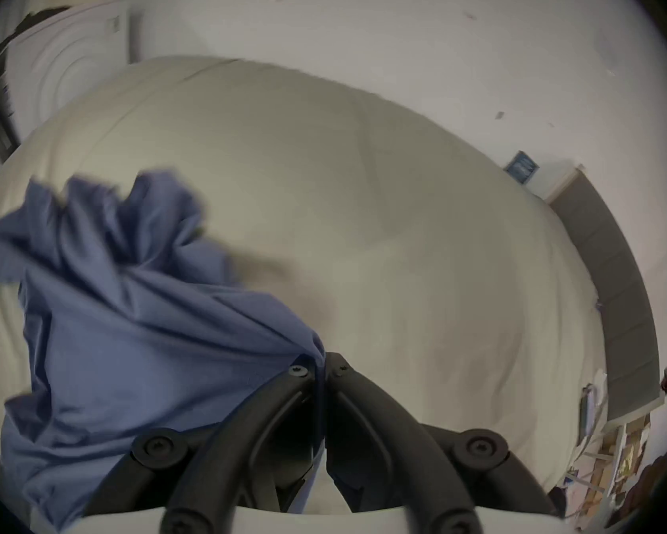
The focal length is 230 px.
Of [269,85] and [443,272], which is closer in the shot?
[443,272]

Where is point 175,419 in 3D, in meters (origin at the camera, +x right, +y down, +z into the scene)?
(-0.111, 0.111, 0.110)

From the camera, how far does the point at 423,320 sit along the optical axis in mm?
223

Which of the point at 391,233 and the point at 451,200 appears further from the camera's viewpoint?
the point at 451,200

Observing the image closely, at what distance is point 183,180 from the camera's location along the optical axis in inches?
8.03

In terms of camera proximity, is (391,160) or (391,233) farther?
(391,160)

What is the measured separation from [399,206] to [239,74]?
22.63 inches

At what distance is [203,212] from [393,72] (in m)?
0.828

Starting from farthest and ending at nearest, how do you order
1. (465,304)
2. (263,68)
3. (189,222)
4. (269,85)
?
(263,68) → (269,85) → (465,304) → (189,222)

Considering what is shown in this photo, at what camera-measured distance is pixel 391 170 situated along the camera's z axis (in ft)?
1.152

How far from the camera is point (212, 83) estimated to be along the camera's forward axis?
361 mm

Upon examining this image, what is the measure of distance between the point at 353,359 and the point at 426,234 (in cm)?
19.8

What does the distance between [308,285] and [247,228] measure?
0.080 m

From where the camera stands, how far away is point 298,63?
1.906ft

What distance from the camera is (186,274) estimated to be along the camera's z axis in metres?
0.153

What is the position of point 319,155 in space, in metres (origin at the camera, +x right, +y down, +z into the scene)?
(-0.019, -0.162, 0.302)

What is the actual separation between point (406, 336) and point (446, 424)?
107 millimetres

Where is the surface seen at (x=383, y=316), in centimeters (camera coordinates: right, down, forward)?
(4.7, 4.7, 20.9)

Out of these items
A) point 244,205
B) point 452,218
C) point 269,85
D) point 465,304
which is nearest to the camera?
point 244,205

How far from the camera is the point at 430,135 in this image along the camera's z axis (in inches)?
23.07

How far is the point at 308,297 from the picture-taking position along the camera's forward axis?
0.632 feet

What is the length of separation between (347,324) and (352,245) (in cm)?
8.5

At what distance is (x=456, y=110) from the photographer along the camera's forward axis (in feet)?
2.184
